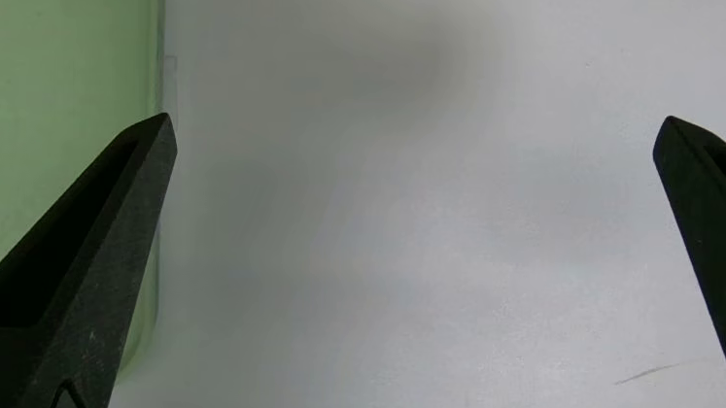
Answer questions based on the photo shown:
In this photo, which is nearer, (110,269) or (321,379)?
(110,269)

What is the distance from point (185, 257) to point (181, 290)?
0.014 m

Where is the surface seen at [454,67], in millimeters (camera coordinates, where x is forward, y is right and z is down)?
(250, 36, -55)

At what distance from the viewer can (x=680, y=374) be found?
257 millimetres

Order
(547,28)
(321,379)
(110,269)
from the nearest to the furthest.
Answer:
(110,269), (547,28), (321,379)

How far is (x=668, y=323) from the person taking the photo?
0.255 metres

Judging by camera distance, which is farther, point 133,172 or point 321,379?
point 321,379

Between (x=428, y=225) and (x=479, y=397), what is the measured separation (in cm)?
7.4

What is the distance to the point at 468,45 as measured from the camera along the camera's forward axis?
24.8 cm

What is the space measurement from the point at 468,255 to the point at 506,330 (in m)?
0.034

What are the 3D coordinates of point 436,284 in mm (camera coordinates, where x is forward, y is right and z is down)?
(259, 30, 32)

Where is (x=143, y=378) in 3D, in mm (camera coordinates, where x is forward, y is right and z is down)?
(271, -93, 74)

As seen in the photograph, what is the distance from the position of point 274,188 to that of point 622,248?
0.465 feet

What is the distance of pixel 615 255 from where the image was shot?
25.3cm

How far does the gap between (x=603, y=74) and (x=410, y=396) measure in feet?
0.497

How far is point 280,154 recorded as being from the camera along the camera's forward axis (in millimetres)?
257

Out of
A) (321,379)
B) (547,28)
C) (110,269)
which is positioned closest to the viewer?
(110,269)

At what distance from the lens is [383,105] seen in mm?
253

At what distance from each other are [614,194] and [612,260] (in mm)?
26

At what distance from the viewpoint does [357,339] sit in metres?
0.264

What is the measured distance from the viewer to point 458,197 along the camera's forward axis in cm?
25.5

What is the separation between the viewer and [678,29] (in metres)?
0.243
